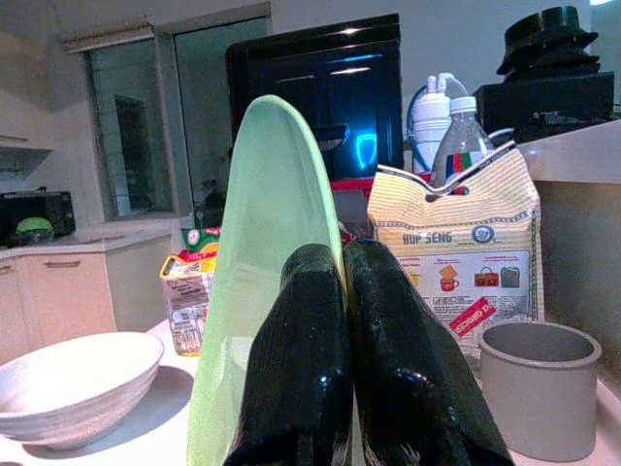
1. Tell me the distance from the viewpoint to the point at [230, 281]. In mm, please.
223 millimeters
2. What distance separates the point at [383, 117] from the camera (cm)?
61.6 centimeters
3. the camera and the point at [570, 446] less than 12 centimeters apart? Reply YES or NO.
NO
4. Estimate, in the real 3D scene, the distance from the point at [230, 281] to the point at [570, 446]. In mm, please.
275 millimeters
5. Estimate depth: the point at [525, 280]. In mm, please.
345 millimeters
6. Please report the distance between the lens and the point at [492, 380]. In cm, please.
31.1 centimeters
